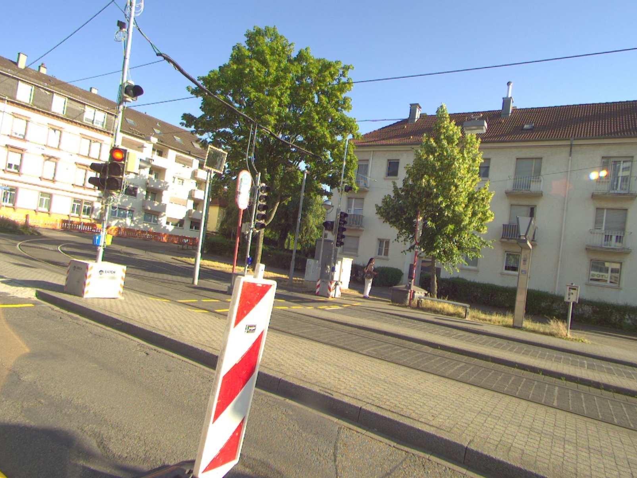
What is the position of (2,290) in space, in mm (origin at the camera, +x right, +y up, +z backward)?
(-5802, -913, -7635)

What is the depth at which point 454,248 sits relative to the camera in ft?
51.2

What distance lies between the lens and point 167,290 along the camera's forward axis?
37.1ft

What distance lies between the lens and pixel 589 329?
16619mm

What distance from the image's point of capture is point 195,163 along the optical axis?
2245 inches

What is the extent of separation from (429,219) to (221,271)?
10.2 meters

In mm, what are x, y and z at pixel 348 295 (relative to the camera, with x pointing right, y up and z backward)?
(1318, -2322, -16738)

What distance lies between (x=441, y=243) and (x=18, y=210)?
44.1m

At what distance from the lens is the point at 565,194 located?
22586 mm

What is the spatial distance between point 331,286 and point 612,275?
17.4 meters

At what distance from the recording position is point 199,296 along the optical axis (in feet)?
36.1

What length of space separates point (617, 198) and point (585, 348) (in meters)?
14.9

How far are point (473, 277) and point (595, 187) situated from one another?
8.55 m

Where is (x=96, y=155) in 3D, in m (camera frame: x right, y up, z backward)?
(-25.31, 9.22, -47.22)

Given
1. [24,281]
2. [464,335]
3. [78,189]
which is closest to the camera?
[24,281]

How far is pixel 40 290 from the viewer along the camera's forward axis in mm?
7623

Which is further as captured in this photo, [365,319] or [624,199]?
[624,199]

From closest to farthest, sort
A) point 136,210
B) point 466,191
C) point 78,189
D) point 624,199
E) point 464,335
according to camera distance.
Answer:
point 464,335 → point 466,191 → point 624,199 → point 78,189 → point 136,210

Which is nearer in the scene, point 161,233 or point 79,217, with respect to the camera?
point 79,217

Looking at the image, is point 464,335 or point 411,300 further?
point 411,300

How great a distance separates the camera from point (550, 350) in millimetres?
9984

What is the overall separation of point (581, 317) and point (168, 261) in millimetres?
21609

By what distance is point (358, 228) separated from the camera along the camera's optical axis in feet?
96.3
